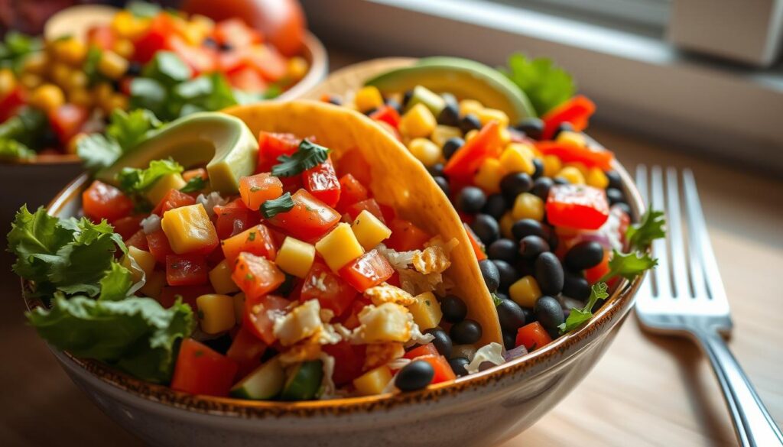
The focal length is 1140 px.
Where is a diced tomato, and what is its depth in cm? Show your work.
Pixel: (306, 218)
Edge pixels: (268, 219), (339, 216)
Apparent span = √((339 − 268)² + (219 − 216)²) = 71 px
True span ≈ 2.0 cm
Distance from the camera = focal length × true span / apparent span = 1140 × 2.0 / 71 = 32.1 cm
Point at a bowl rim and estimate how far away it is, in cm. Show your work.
Pixel: (384, 400)
Edge pixels: (78, 367), (628, 311)
Apparent span = √((628 − 78)² + (367 − 311)²) = 553 px
True span ≈ 14.0 cm
Distance from the camera = focal length × true span / apparent span = 1140 × 14.0 / 553 = 28.9 cm
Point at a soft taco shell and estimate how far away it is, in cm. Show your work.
Pixel: (385, 185)
Edge pixels: (265, 102), (500, 332)
Apparent span = √((500 − 265)² + (332 − 102)²) = 329 px
True span ≈ 10.2 cm
Distance from the camera = focal length × true span / apparent span = 1140 × 10.2 / 329 = 35.3 cm
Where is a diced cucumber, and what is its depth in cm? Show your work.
Pixel: (261, 382)
Edge pixels: (233, 396), (284, 371)
Apparent span = √((284 − 233)² + (396 − 371)²) = 57 px
True span ≈ 1.5 cm
Distance from the camera = focal length × true span / apparent span = 1140 × 1.5 / 57 = 30.0 cm
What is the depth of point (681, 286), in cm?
40.2
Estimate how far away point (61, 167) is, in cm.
42.0
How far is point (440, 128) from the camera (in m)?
0.401
